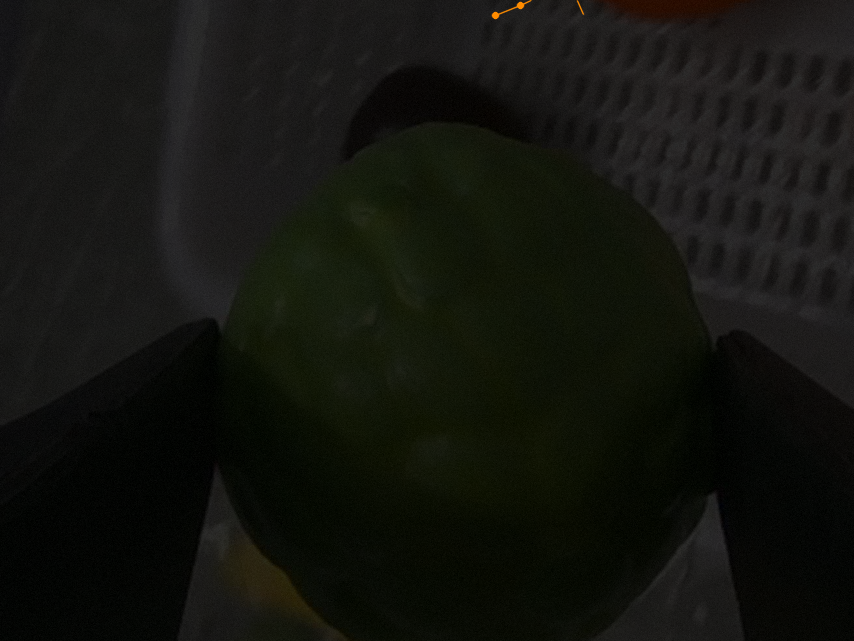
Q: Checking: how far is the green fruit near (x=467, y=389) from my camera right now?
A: About 118 millimetres.
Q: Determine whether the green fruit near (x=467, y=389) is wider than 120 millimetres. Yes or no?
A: No.
